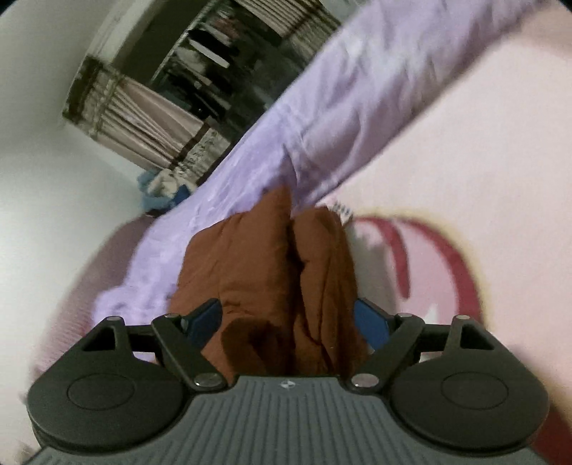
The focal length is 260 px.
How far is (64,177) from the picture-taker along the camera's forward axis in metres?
1.987

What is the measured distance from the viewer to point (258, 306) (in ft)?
0.502

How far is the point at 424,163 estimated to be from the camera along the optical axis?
233mm

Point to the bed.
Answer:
(357, 78)

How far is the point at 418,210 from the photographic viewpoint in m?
0.213

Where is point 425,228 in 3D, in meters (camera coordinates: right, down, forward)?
(0.113, -0.009, 0.197)

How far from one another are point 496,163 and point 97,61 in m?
3.171

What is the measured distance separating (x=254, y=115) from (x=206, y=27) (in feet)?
4.269

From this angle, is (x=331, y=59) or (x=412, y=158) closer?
(x=412, y=158)

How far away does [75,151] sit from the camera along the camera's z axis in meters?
2.197

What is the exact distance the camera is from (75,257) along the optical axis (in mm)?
1787

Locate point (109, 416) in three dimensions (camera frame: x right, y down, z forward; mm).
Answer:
(-36, 36, 36)

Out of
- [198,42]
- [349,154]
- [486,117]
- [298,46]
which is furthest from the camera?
[198,42]

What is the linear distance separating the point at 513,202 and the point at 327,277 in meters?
0.145

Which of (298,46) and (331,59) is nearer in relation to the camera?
(331,59)

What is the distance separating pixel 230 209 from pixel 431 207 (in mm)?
342

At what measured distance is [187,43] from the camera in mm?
2188

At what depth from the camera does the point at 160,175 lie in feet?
7.970
